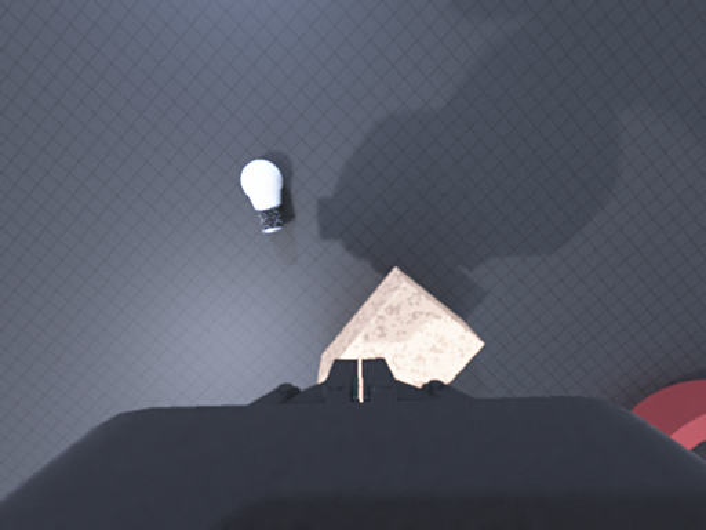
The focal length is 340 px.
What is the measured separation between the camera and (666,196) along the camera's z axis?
0.586 ft

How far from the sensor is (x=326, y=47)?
162 millimetres

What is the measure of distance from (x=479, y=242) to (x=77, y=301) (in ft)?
0.729

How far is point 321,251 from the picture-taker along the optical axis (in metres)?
0.182

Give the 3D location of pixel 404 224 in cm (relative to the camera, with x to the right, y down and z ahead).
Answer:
(2.8, -2.2, 17.9)

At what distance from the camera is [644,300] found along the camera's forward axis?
0.622ft

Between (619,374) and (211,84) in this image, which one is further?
(619,374)

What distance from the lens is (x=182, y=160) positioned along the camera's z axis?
6.75 inches

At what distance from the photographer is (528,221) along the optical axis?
180mm

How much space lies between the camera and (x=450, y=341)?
0.513 ft

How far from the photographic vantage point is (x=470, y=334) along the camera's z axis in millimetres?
156

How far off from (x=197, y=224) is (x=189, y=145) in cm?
4.0

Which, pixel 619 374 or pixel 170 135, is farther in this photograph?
pixel 619 374

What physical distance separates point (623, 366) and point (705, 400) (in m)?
0.039

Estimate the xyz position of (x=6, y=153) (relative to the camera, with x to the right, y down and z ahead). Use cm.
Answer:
(-17.5, -5.6, 17.0)

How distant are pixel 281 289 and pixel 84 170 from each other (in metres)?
0.116

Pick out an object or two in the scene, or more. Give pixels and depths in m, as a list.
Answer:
- bulb (264, 192): 0.159 m
- box (406, 334): 0.156 m
